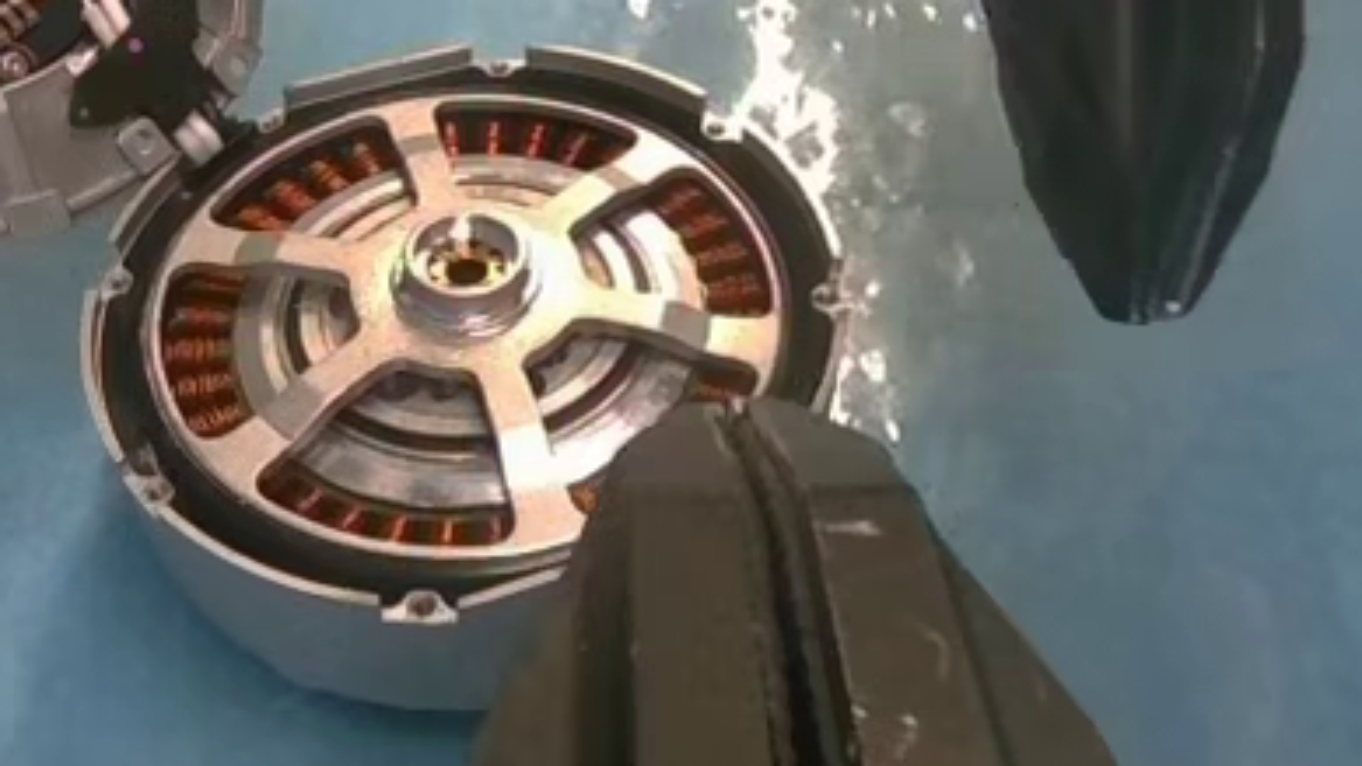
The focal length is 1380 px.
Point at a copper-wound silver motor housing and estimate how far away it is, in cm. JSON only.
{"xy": [379, 348], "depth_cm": 16.1}
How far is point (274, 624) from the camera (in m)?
0.15
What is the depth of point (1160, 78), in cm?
13.2
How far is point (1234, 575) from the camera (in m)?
0.17
